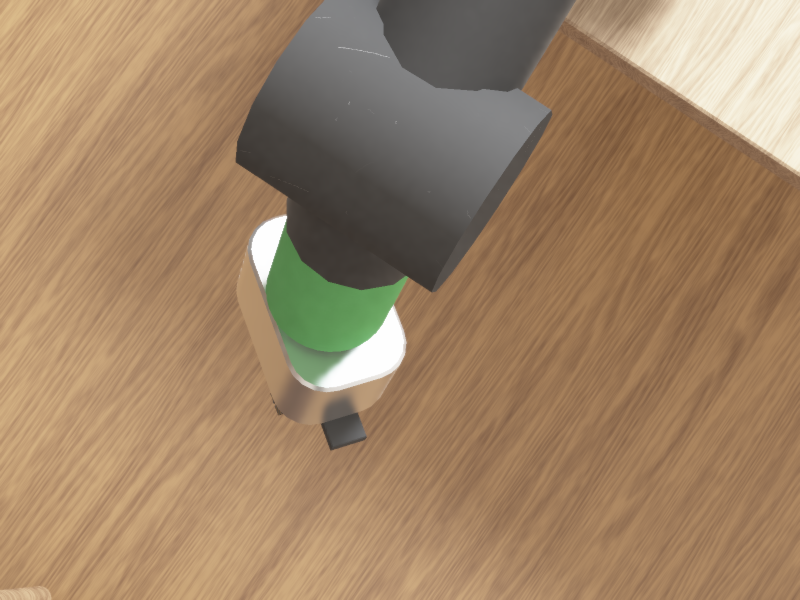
Question: Tell me the distance between the camera and the surface at x=487, y=89. [m] Round it.
Answer: 0.53

Question: Which has more distance from the camera: the surface at x=519, y=104 or the surface at x=674, y=222?
Answer: surface at x=674, y=222

Question: What's the range from the camera to the surface at x=335, y=360? [m] Round it.
Answer: 0.69

Question: What's the camera depth reading for the surface at x=377, y=427? [m] Round it.
Answer: 1.86

